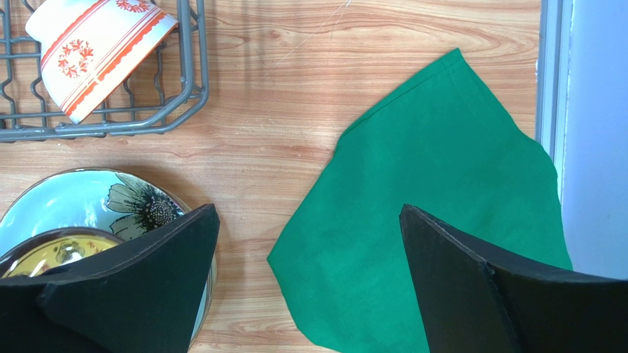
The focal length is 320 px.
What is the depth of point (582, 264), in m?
0.339
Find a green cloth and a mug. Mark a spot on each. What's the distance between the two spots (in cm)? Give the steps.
Green cloth: at (437, 153), depth: about 29.1 cm
Mug: at (96, 35), depth: about 20.0 cm
Offset across the image: about 26.3 cm
Depth offset = 29.1 - 20.0 = 9.1 cm
Total distance = sqrt(offset across the image^2 + depth offset^2) = sqrt(26.3^2 + 9.1^2) = 27.8 cm
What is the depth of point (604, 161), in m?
0.322
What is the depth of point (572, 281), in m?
0.052
